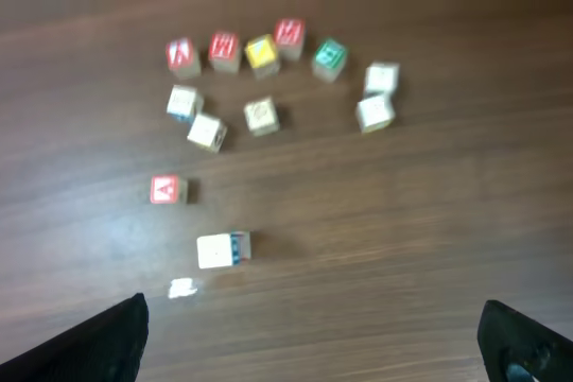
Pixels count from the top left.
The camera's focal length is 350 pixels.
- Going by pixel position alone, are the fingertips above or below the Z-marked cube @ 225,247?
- Below.
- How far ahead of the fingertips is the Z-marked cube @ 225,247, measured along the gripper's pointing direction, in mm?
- Approximately 201 mm.
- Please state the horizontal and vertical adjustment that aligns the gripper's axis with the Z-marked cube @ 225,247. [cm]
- 8.4 cm left and 11.4 cm down.
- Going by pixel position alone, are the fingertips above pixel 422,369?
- Yes.
